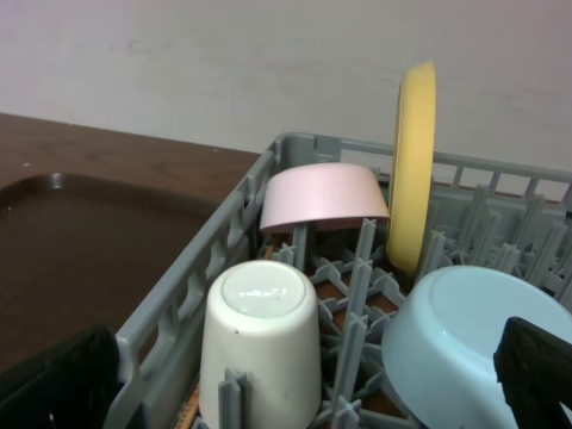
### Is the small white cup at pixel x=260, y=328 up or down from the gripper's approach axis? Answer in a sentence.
In the gripper's own frame, pointing straight at the small white cup at pixel x=260, y=328 requires the gripper to move down.

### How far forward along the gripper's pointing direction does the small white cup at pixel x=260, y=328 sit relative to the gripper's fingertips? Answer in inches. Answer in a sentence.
Only counting the approach direction, the small white cup at pixel x=260, y=328 is forward of the fingertip plane by 2.9 in.

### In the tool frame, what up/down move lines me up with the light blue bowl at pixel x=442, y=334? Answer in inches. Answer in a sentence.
The gripper's vertical error to the light blue bowl at pixel x=442, y=334, expressed in its own frame, is 2.9 in down.

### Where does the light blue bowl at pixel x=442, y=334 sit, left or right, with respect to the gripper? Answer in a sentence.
In the photo, the light blue bowl at pixel x=442, y=334 is found to the right of the gripper.

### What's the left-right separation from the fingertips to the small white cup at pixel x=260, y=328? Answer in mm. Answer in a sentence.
I need to move sideways to line up with the small white cup at pixel x=260, y=328, and the move is 19 mm to the left.

